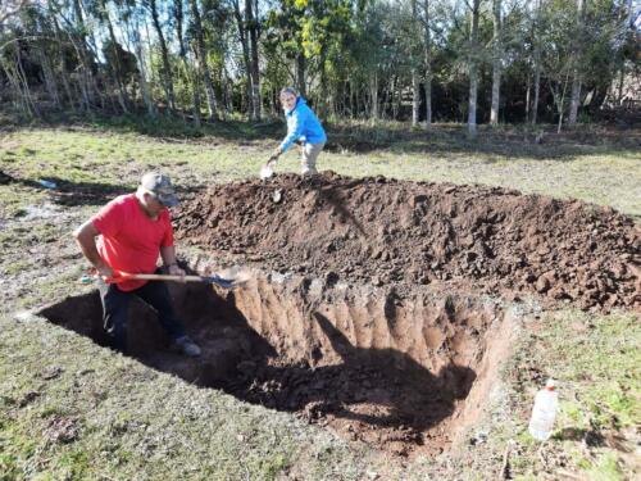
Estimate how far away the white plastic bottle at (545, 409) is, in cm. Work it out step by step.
Opposite edges: (552, 379), (538, 440)
Real size ≈ 39.8 cm
Size in pixels = √((552 − 538)² + (440 − 379)²) = 63 px
Focal length ≈ 470 px
Depth = focal length × real size ÷ size in pixels = 470 × 39.8 ÷ 63 = 296.9 cm
